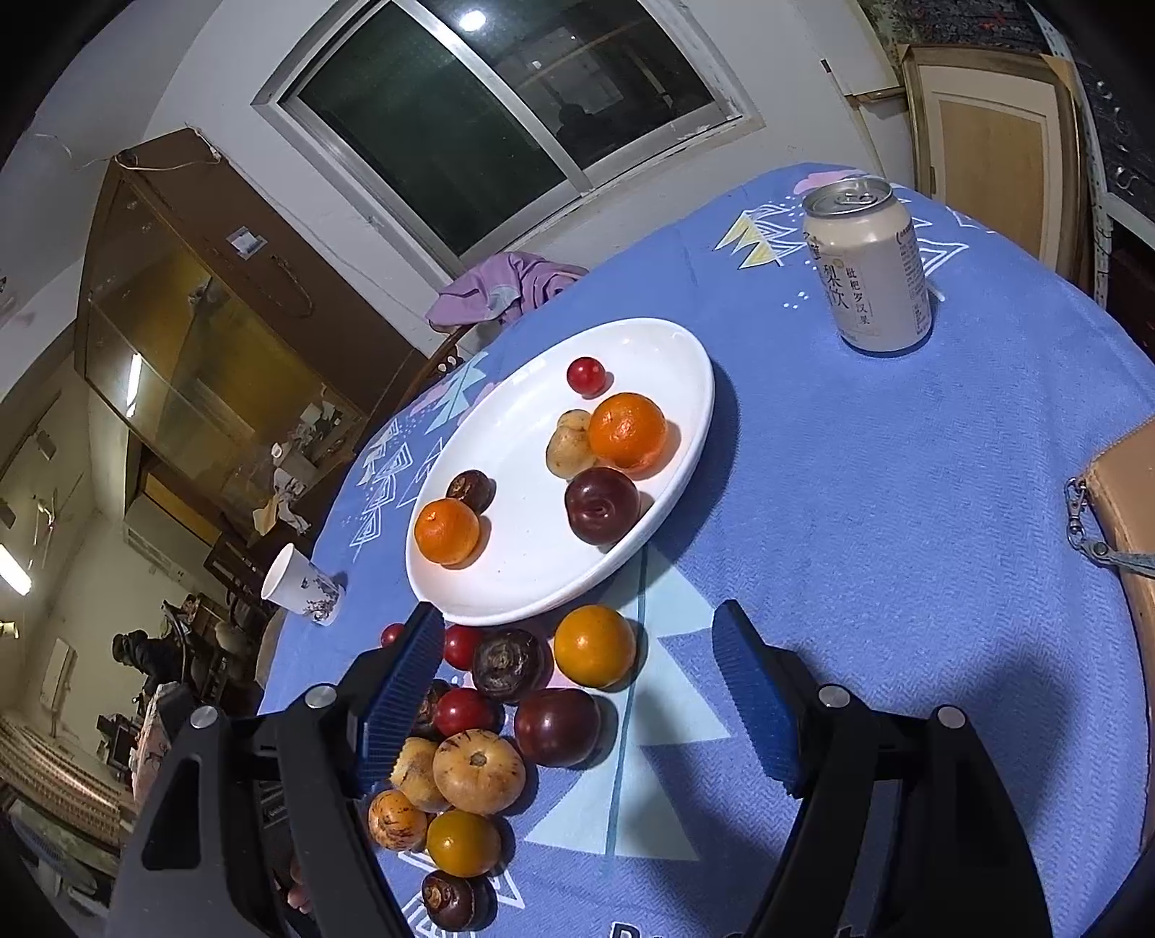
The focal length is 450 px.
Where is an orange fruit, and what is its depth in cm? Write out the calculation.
Position in the image: (627, 425)
Opposite edges: (593, 413), (663, 448)
Apparent size = √((663 − 593)² + (448 − 413)²) = 78 px
True size ≈ 4.4 cm
Distance from the camera = focal length × true size / apparent size = 450 × 4.4 / 78 = 25.4 cm
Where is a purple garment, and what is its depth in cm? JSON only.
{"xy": [507, 284], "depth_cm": 103.2}
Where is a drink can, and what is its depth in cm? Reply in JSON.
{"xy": [860, 232], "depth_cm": 15.6}
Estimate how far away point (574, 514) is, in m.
0.23
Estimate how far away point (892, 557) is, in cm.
15.0
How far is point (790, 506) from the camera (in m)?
0.20
